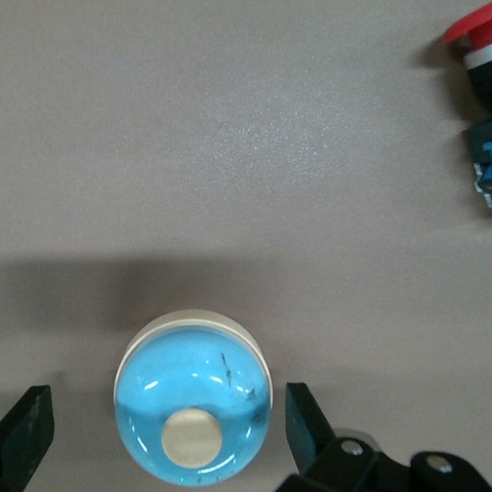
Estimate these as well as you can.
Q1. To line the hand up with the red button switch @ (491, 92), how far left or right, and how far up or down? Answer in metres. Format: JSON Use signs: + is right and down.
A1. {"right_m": 0.117, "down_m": -0.117}

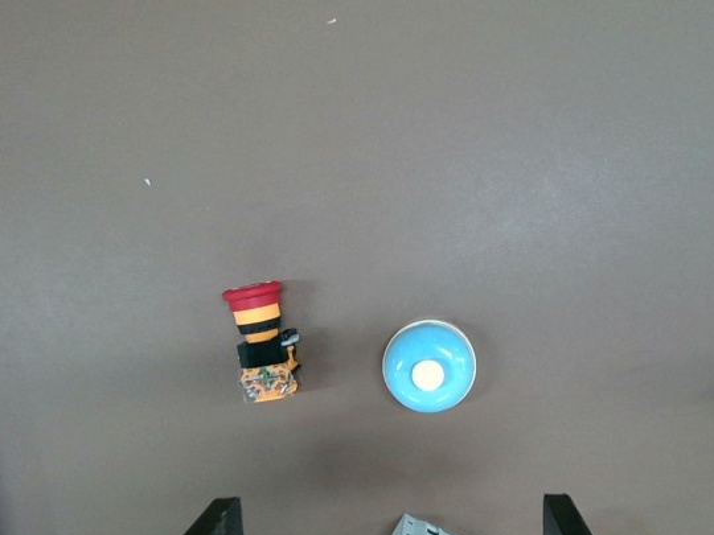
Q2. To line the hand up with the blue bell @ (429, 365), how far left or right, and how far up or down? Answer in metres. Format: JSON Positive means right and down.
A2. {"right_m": 0.014, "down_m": -0.013}

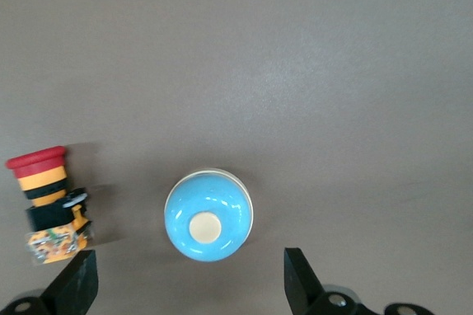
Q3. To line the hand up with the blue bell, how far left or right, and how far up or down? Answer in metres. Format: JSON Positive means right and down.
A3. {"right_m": 0.010, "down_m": -0.008}

